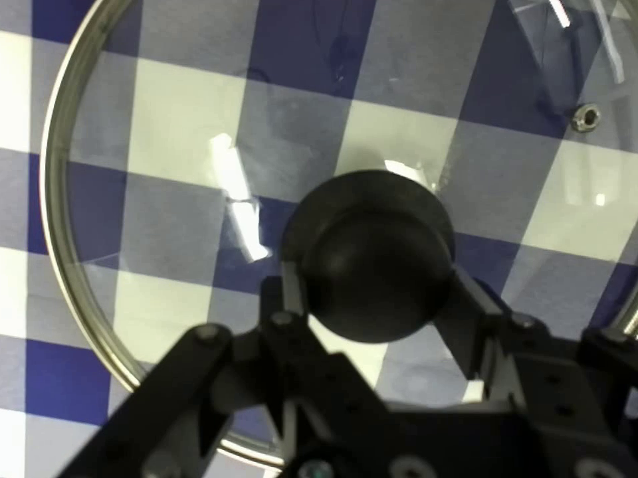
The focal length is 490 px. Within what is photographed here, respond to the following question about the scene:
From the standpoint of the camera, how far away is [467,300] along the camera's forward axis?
147 millimetres

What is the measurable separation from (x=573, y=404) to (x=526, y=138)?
123mm

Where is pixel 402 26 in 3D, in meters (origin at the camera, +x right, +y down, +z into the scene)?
(0.029, -0.075, 0.175)

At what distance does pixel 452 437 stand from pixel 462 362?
60mm

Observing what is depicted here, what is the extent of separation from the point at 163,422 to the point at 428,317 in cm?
9.3

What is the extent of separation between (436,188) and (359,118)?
0.135ft

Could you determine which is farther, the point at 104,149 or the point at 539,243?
the point at 539,243

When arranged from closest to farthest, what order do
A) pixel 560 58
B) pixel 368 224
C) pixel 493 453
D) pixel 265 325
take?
pixel 493 453
pixel 265 325
pixel 368 224
pixel 560 58

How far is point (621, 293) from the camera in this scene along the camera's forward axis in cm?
21.5

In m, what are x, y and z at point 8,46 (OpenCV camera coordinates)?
(-0.115, -0.071, 0.172)

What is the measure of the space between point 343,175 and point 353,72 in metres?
0.042

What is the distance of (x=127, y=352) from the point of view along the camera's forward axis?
0.212 meters

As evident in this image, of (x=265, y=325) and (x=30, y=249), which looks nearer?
(x=265, y=325)

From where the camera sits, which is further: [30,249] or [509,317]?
[30,249]

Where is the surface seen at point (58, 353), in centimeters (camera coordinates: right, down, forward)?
(-12.0, 5.3, 21.6)

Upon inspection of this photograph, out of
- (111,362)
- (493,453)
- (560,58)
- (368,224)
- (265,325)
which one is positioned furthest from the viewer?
(111,362)

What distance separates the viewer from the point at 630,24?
0.179 meters

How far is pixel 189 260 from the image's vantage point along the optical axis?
20.2cm

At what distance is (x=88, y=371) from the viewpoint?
22.0cm

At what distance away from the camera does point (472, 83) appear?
0.183 metres

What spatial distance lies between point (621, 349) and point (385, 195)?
7.3 centimetres

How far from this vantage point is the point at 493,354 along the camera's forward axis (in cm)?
13.2

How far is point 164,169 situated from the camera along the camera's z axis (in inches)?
7.43
